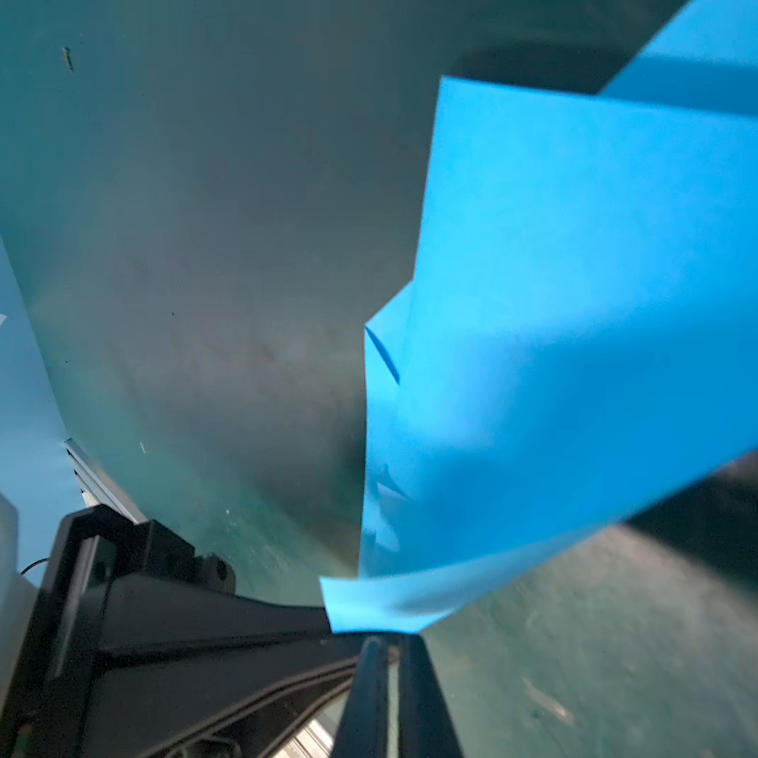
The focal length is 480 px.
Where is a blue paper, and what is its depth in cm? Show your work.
Pixel: (684, 273)
Endpoints: (535, 92), (730, 459)
Span in the image = √((730 − 535)² + (459 − 92)²) = 416 px
Real span ≈ 6.8 cm
Distance = focal length × real span / span in the image = 480 × 6.8 / 416 = 7.8 cm
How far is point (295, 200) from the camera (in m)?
0.142
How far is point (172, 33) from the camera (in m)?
0.162
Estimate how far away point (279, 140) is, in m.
0.139
